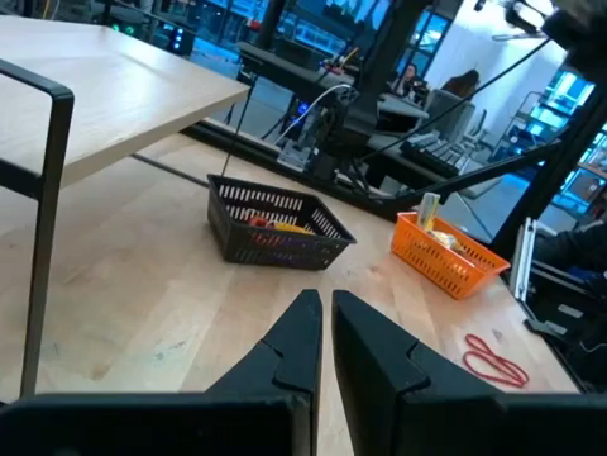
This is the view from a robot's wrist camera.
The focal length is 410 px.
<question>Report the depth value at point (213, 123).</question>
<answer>32 inches</answer>
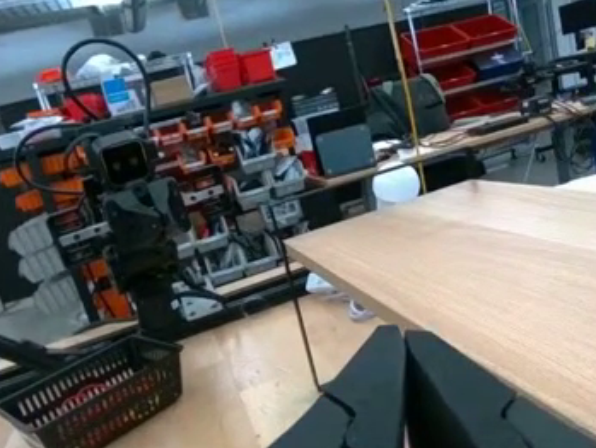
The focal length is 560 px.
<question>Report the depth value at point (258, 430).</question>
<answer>19 inches</answer>
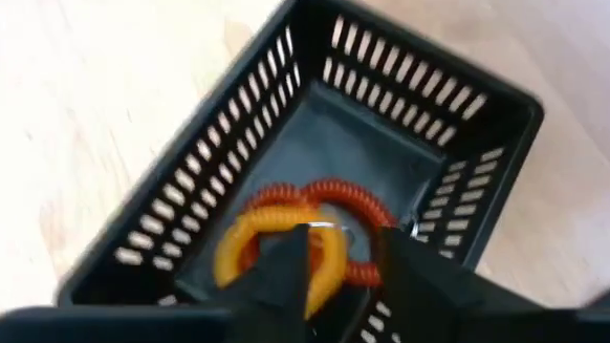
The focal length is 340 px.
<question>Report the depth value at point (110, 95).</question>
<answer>7 inches</answer>
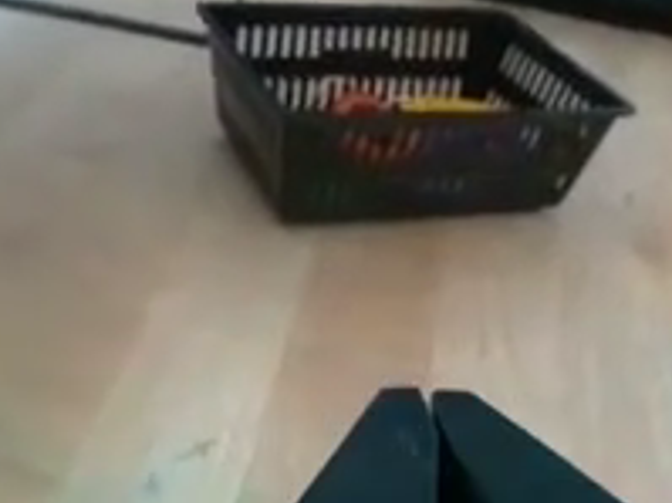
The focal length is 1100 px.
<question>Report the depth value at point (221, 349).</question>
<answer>14 inches</answer>
